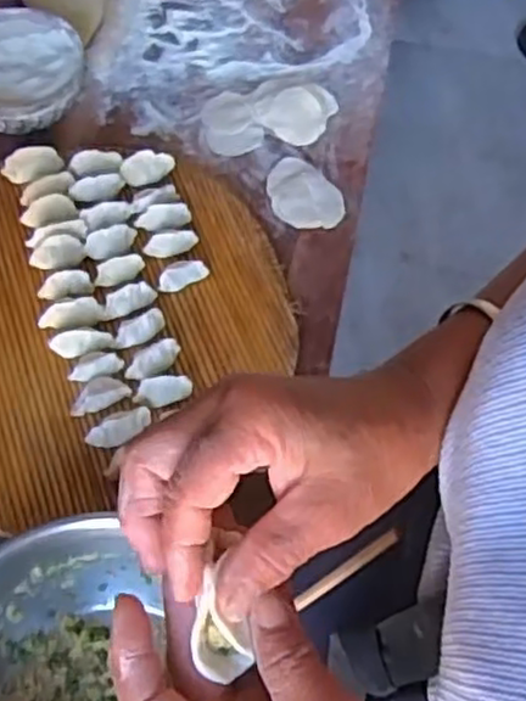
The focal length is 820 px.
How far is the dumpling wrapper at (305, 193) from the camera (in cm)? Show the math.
Endpoints: (266, 193), (342, 193)
Real span ≈ 7.8 cm
Span in the image = 342 − 266 = 76 px
Depth = focal length × real span ÷ span in the image = 820 × 7.8 ÷ 76 = 84.2 cm
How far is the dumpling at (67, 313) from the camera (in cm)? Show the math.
Endpoints: (39, 317), (105, 310)
Real span ≈ 6.0 cm
Span in the image = √((105 − 39)² + (317 − 310)²) = 66 px
Depth = focal length × real span ÷ span in the image = 820 × 6.0 ÷ 66 = 74.5 cm
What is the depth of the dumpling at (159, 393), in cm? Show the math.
Endpoints: (133, 398), (192, 385)
Real span ≈ 5.3 cm
Span in the image = √((192 − 133)² + (398 − 385)²) = 60 px
Depth = focal length × real span ÷ span in the image = 820 × 5.3 ÷ 60 = 72.4 cm
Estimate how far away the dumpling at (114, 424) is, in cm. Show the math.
Endpoints: (87, 444), (151, 412)
Real span ≈ 6.0 cm
Span in the image = √((151 − 87)² + (444 − 412)²) = 72 px
Depth = focal length × real span ÷ span in the image = 820 × 6.0 ÷ 72 = 68.3 cm
